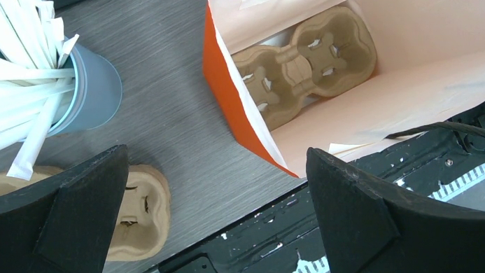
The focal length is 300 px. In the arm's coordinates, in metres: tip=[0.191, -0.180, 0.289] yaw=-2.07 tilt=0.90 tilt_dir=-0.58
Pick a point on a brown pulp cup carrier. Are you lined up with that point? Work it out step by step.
Brown pulp cup carrier: pixel (325, 62)
Going straight down, the gripper lands at: (200, 133)
Gap right in the picture ≈ 0.180 m
Gap up in the picture ≈ 0.102 m
Picture right, in the arm's axes = (cos(yaw), sin(yaw)) = (cos(-2.07), sin(-2.07)) = (-0.479, -0.878)
Picture up, in the arm's axes = (-sin(yaw), cos(yaw)) = (0.878, -0.479)
Move = gap right * picture right + gap up * picture up = 0.180 * (-0.479, -0.878) + 0.102 * (0.878, -0.479) = (0.003, -0.207) m
New position = tip + move = (0.191, -0.180) + (0.003, -0.207) = (0.194, -0.387) m
Length of the move = sqrt(0.003^2 + (-0.207)^2) = 0.207 m
Lined up (within 0.02 m)? 0.207 >= 0.02, so no
